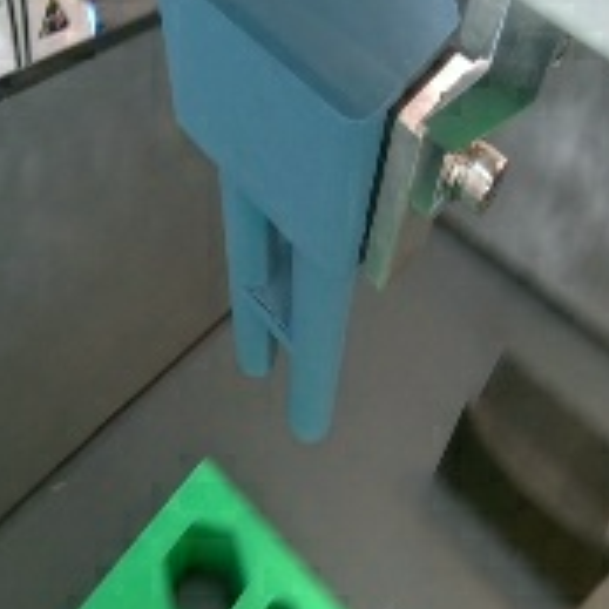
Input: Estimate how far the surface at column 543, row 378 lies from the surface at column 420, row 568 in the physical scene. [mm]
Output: Roughly 208 millimeters in a straight line.
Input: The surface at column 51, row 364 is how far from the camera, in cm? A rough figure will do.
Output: About 41 centimeters.
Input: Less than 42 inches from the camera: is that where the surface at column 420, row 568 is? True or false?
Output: true
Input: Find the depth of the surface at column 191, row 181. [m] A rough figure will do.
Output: That's 0.50 meters.
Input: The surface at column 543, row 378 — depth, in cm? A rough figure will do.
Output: Looks like 55 centimeters.
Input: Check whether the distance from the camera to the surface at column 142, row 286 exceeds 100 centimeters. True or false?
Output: false
